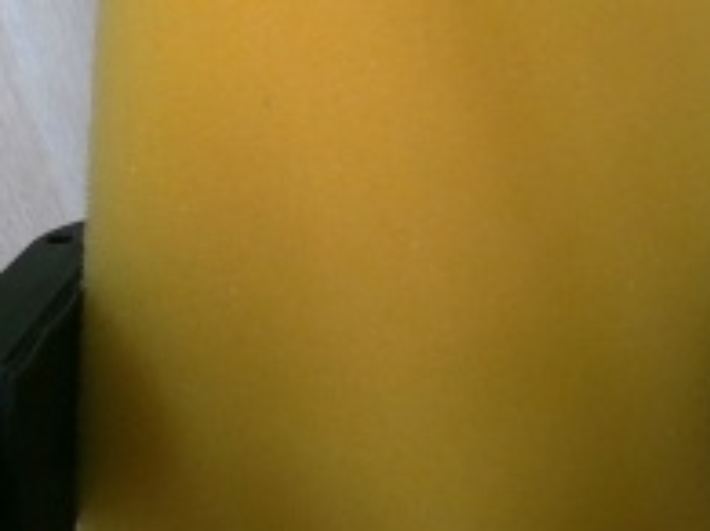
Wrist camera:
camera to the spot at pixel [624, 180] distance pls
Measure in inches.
2.5 inches, roughly.
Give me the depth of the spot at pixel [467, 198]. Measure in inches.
Looks like 2.5 inches.
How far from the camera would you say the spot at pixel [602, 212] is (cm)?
It's about 6.4 centimeters away.
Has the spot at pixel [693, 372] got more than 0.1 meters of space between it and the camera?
no
